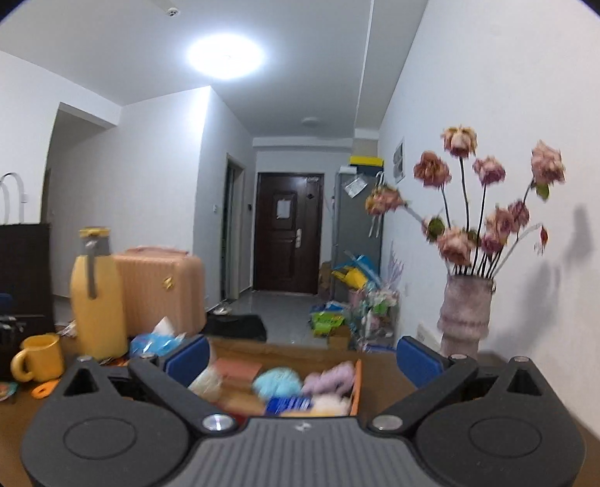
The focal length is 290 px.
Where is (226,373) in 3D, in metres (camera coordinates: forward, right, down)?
(0.520, -0.148, 0.256)

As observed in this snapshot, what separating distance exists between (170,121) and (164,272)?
116.85 inches

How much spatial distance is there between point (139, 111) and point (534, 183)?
391.2 centimetres

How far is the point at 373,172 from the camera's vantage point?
3.21 m

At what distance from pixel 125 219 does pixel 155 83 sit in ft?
5.40

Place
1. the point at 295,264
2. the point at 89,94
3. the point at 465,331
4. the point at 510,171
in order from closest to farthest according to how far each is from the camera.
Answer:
the point at 465,331, the point at 510,171, the point at 89,94, the point at 295,264

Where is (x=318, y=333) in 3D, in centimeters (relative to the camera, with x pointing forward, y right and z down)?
(290.5, 18.7, 93.2)

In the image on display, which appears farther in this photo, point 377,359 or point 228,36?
point 228,36

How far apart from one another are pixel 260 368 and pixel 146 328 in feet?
1.15

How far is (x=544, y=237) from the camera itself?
456 mm

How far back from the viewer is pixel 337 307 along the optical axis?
3.05 metres

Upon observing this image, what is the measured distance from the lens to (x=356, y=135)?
3.79 meters

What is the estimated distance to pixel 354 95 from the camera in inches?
121.74

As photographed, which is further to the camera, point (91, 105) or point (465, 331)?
point (91, 105)

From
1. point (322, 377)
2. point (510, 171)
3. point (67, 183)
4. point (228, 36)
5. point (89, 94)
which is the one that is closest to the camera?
point (322, 377)

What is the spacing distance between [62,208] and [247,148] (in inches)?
121.24

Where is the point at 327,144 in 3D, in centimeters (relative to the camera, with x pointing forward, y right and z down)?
(469.7, 45.5, -168.2)

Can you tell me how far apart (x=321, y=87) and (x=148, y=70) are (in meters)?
1.93

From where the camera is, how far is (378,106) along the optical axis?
2.97 m

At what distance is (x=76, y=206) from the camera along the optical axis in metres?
3.07

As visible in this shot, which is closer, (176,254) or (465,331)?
(465,331)

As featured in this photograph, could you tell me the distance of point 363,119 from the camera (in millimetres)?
3432

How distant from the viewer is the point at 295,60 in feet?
7.92
